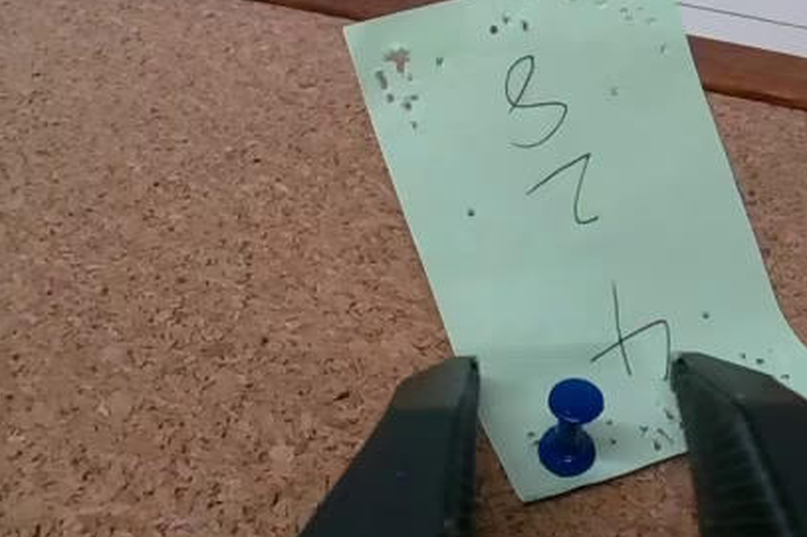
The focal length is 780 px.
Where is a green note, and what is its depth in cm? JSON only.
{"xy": [558, 161], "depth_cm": 12.2}
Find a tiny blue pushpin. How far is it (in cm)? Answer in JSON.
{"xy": [576, 401], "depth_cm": 9.9}
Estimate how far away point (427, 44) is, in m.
0.119
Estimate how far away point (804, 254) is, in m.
0.133
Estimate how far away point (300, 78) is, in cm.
16.5
